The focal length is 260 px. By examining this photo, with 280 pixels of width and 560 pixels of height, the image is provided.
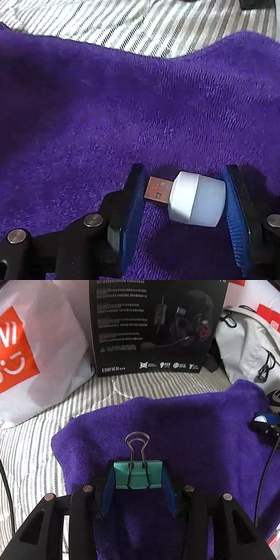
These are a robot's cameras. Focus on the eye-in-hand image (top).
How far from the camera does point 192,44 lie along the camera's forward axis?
175 millimetres

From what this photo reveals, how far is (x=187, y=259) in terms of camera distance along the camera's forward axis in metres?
0.117

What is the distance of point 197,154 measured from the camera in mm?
132

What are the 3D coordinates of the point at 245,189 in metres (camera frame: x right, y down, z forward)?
(0.040, 0.020, 0.093)

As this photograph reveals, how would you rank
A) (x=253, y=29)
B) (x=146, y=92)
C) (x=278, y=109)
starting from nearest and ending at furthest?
(x=278, y=109), (x=146, y=92), (x=253, y=29)

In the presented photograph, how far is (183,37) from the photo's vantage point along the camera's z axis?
7.05 inches

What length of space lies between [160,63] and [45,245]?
98mm

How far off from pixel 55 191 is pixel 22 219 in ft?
0.093

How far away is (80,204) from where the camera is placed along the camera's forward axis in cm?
13.6

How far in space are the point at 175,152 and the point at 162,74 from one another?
42 mm

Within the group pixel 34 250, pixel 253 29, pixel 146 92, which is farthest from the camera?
pixel 253 29

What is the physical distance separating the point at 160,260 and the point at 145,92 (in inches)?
3.41

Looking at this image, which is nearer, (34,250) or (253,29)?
(34,250)

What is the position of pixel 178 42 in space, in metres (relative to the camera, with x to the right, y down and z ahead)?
(0.027, -0.072, 0.178)

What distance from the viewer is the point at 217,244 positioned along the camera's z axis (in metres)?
0.117

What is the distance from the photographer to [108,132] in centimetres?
14.8

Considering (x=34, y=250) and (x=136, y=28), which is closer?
(x=34, y=250)

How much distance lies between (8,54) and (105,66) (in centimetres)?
8.2

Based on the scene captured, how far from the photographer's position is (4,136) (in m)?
0.161

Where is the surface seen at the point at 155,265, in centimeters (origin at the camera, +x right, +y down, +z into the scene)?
(0.5, 6.3, 11.9)

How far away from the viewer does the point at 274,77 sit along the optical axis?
0.350ft

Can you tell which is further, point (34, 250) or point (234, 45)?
point (234, 45)

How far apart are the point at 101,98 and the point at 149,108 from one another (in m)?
0.031
